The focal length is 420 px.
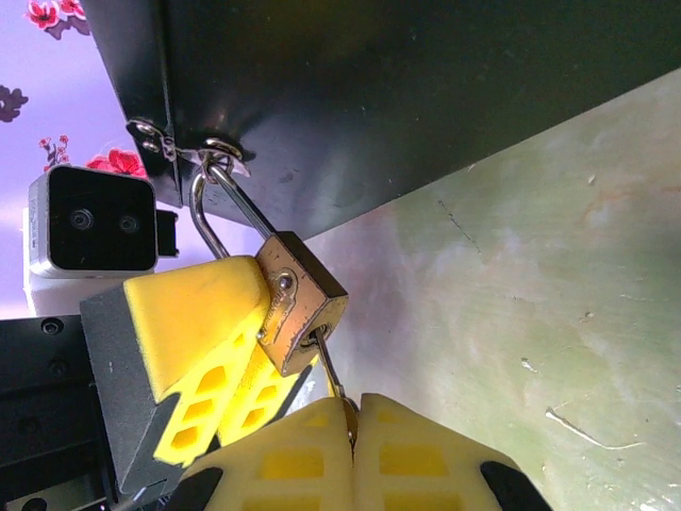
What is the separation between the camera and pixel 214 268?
0.109 m

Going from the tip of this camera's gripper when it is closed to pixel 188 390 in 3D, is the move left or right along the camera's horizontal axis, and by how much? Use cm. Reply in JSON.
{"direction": "left", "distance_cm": 4.1}

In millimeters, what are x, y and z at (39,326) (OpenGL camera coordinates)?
(-102, -23, -137)

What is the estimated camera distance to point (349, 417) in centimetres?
8.0

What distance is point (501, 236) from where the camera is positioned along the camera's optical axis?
141 mm

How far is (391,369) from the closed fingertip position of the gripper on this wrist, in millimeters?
118

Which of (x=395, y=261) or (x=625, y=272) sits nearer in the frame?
(x=625, y=272)

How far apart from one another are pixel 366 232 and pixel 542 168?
137 mm

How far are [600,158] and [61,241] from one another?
18.2 cm

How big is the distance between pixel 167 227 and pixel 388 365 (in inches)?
5.00

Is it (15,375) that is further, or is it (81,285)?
(81,285)

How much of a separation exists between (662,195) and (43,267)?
195 mm

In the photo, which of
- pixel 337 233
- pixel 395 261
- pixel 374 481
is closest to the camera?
pixel 374 481

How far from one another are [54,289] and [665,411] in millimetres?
198

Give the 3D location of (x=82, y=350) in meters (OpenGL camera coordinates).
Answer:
(-0.089, -0.032, -0.140)

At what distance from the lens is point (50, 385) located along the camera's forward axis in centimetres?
13.1

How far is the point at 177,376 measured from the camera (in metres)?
0.099

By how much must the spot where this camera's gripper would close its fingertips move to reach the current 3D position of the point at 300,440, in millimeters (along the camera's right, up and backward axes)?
(-9, 4, 21)

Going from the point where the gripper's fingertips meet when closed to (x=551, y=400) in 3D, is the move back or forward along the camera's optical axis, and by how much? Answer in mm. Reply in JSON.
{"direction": "forward", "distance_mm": 22}

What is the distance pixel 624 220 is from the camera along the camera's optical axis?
10.0 cm

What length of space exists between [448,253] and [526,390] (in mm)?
63

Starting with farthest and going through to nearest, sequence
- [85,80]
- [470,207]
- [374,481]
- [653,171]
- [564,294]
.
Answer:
[85,80] > [470,207] > [564,294] > [653,171] > [374,481]

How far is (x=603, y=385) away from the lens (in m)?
0.101

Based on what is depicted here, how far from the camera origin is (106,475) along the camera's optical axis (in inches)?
4.94

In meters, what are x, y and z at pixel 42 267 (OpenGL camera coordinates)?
(-0.113, -0.004, -0.154)

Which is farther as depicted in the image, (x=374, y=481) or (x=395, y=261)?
(x=395, y=261)

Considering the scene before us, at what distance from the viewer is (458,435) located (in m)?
0.072
